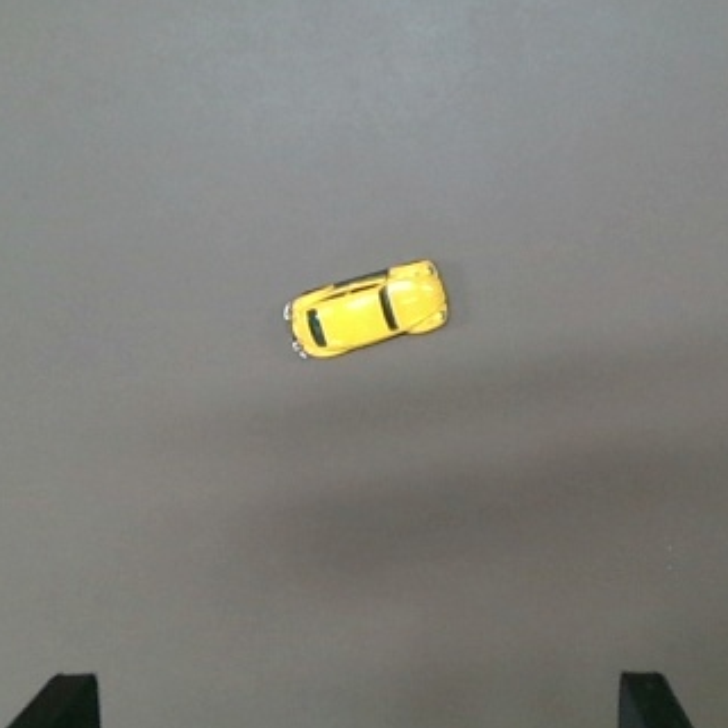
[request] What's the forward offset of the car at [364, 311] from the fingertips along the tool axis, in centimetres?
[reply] around 42.2 cm
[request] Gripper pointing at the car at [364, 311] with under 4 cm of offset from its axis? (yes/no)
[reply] no
